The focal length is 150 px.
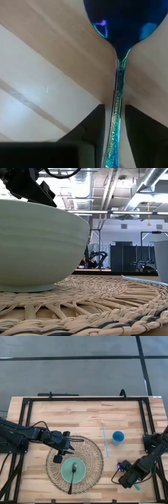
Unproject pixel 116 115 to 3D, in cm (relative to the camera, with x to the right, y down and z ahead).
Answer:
(2.2, 2.2, 10.2)

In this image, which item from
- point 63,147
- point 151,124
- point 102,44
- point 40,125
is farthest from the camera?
point 40,125

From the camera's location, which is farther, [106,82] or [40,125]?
[40,125]

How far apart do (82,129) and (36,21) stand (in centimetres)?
6.9

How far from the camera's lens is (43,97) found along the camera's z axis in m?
0.11

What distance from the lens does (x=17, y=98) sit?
11.8cm

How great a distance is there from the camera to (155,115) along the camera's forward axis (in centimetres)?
10.2

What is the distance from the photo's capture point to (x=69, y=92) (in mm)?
108

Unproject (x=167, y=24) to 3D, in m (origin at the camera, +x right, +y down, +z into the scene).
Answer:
(0.047, -0.034, 0.080)

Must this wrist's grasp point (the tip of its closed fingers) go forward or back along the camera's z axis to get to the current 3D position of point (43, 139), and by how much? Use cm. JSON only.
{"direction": "forward", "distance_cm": 2.1}

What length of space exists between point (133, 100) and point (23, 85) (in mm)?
79

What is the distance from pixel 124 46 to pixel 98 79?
2.7 centimetres

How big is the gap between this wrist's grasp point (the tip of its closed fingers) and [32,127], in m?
0.07

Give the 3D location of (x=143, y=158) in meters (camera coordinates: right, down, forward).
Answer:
(0.029, 0.036, 0.070)

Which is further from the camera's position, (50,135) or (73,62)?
(50,135)

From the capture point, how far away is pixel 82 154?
37 mm

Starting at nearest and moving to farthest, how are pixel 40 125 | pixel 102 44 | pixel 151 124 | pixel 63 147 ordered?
1. pixel 63 147
2. pixel 151 124
3. pixel 102 44
4. pixel 40 125

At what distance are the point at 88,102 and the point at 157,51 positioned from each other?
5.6cm

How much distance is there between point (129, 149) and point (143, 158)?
5.1 centimetres

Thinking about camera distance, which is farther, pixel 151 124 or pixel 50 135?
pixel 50 135

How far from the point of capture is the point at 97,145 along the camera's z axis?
64 mm

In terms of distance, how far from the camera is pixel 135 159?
81mm

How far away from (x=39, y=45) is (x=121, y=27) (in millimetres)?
52

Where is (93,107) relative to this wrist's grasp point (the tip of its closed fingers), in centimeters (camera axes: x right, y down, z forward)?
(-1.5, -0.2, 0.1)

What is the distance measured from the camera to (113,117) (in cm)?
10.3

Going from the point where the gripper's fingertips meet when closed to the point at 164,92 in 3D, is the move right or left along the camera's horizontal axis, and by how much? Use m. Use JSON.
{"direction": "right", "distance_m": 0.030}

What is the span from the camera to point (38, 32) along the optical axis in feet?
0.32
